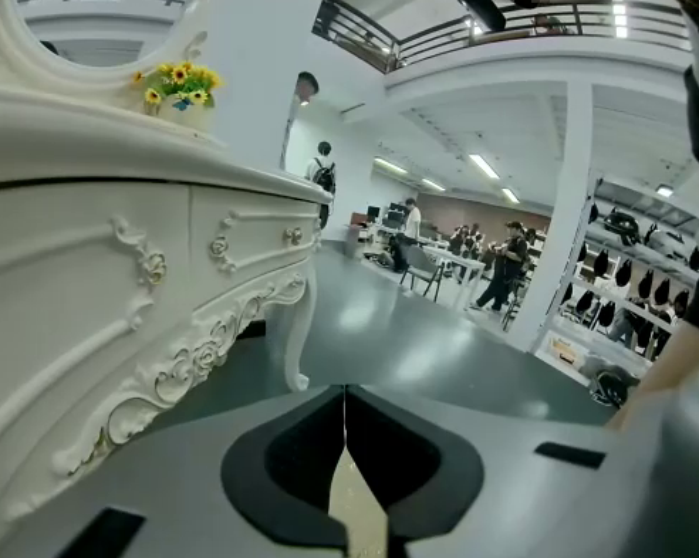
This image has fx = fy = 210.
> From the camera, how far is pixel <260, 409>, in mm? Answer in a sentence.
Pixel <260, 409> sits 76 millimeters from the camera.
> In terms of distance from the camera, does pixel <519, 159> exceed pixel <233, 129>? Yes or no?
Yes.
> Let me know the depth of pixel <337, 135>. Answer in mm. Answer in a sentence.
Relative to the camera, pixel <337, 135> sits at a depth of 3540 millimeters.
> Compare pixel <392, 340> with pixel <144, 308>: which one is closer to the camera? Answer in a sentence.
Between pixel <392, 340> and pixel <144, 308>, the lens is nearest to pixel <144, 308>.
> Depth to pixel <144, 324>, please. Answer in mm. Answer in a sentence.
From the lens, pixel <144, 324> is about 118 millimeters away.
